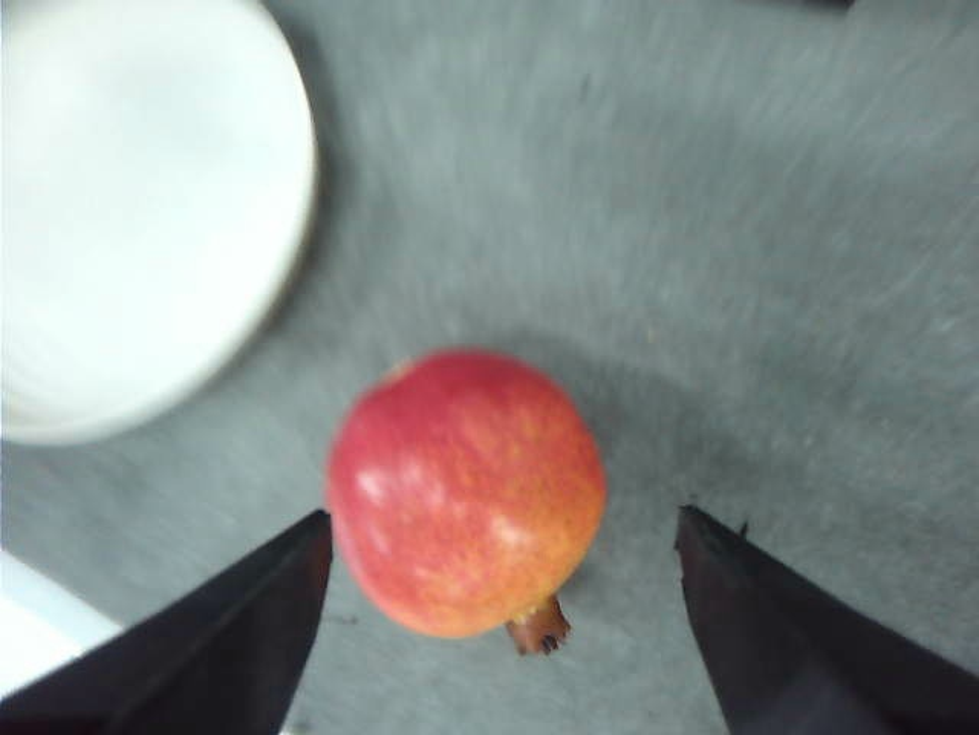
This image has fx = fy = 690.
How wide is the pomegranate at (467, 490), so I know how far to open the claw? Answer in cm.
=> Looks like 7 cm.
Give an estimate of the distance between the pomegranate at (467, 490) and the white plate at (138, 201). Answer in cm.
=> Approximately 22 cm.
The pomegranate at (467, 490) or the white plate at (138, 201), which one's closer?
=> The pomegranate is the nearer one.
